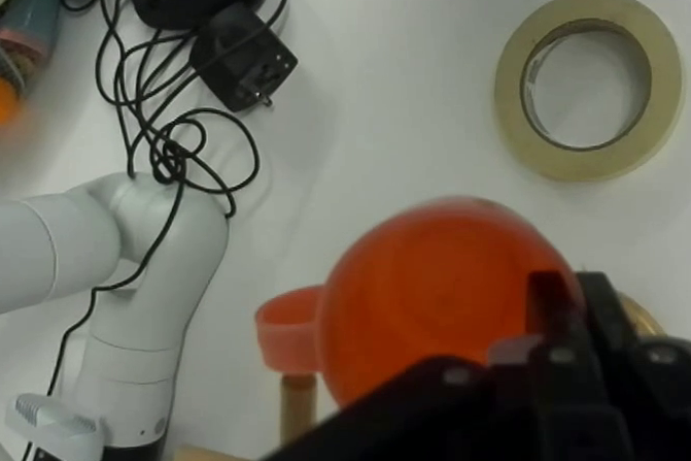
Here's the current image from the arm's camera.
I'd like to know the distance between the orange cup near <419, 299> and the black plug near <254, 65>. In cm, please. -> about 40.2 centimetres
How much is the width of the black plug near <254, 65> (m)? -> about 0.065 metres
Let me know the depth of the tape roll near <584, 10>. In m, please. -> about 0.460 metres
